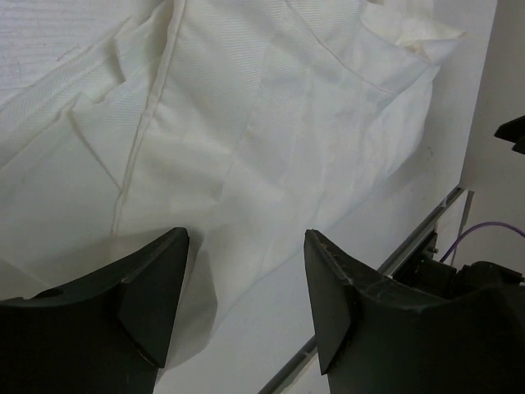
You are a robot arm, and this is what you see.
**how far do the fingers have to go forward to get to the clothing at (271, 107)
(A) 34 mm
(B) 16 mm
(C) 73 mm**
C

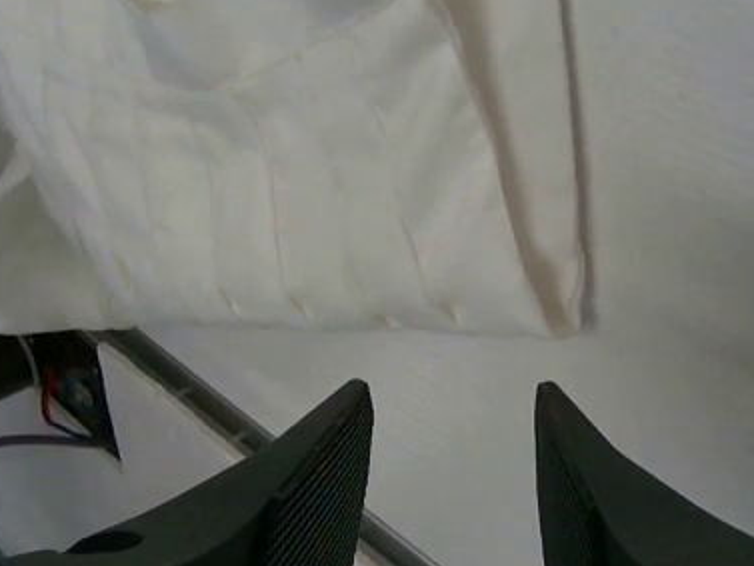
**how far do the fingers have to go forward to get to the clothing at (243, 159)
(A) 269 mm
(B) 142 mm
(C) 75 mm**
B

